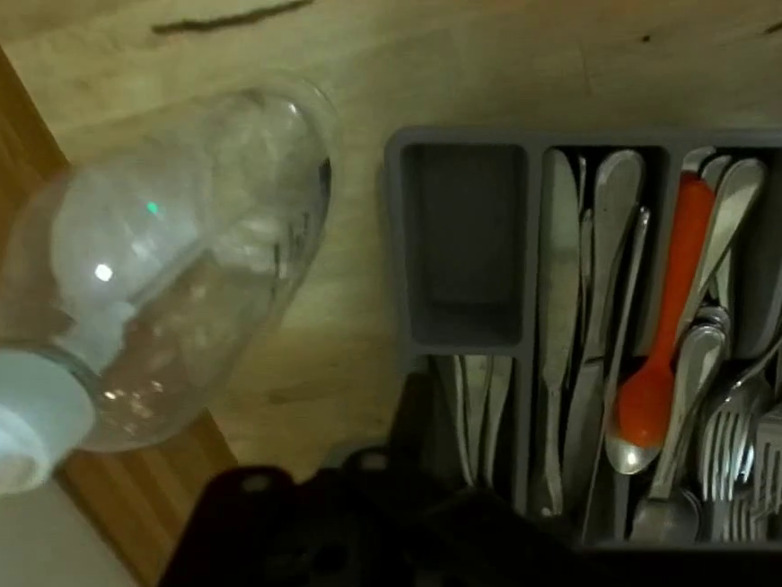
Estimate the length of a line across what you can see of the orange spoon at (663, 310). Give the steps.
True span ≈ 15.8 cm
Edge pixels: (635, 445), (692, 174)
Span in pixels = √((692 − 635)² + (445 − 174)²) = 277 px
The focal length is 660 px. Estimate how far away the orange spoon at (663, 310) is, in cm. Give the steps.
Depth = focal length × true span / span in pixels = 660 × 15.8 / 277 = 37.6 cm
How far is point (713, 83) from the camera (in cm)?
32.3
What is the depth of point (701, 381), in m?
0.378
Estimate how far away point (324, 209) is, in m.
0.309
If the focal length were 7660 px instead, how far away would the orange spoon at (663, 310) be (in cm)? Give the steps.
Depth = focal length × true span / span in pixels = 7660 × 15.8 / 277 = 436.9 cm
